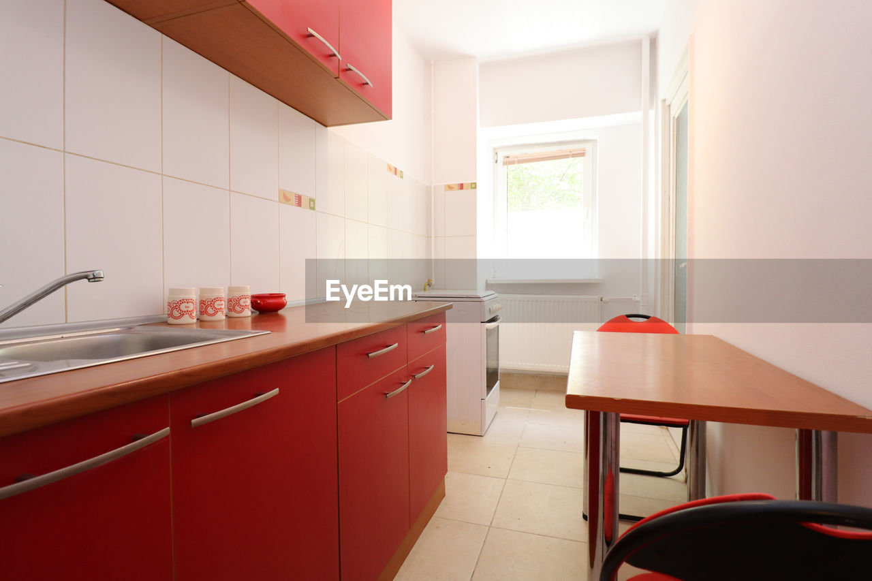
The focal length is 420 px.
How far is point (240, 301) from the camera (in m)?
1.412
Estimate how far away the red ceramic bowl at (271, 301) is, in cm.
154.1
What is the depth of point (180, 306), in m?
1.201
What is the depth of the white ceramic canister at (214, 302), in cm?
129.3
